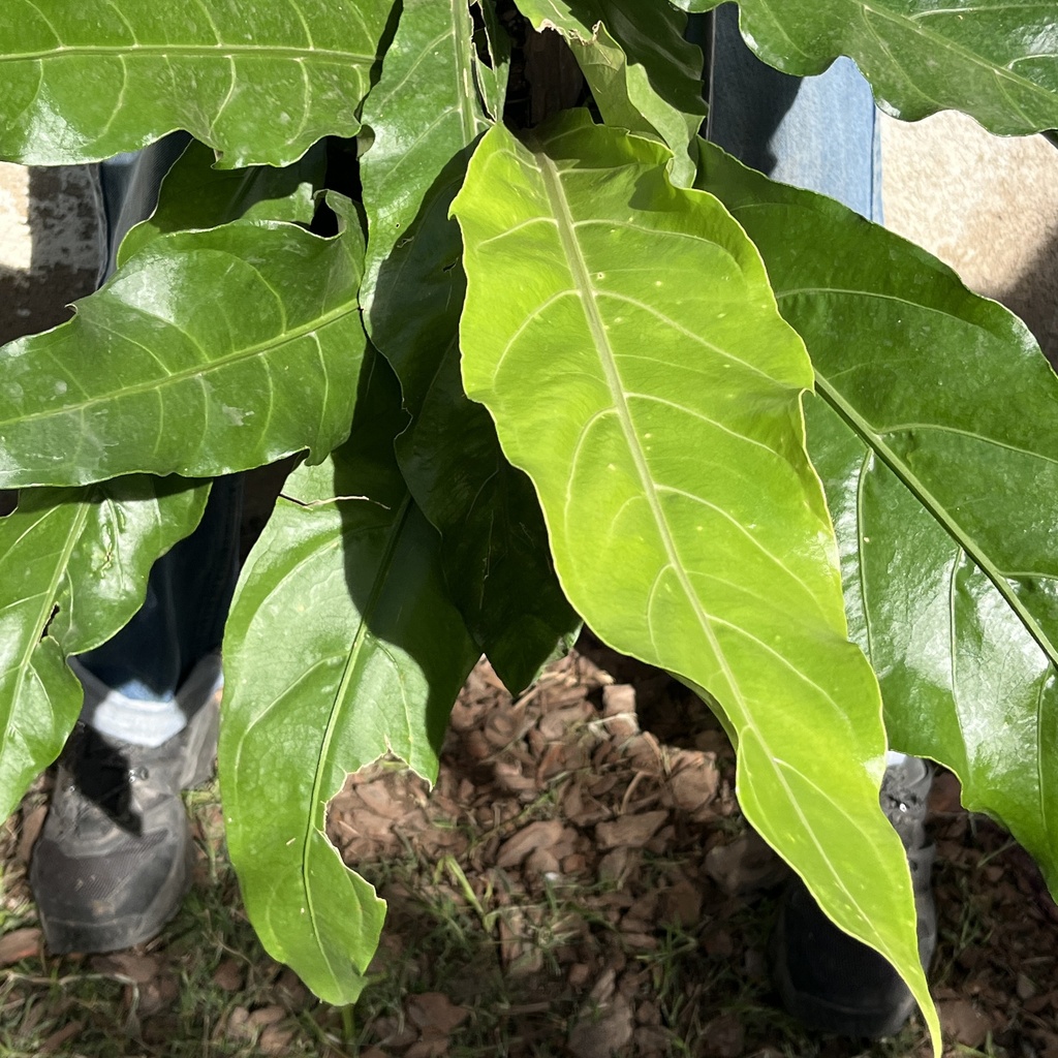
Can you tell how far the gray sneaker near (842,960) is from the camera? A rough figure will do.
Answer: Around 132 centimeters
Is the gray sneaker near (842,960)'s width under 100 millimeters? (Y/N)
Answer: N
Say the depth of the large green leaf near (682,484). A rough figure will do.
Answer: Around 78 centimeters
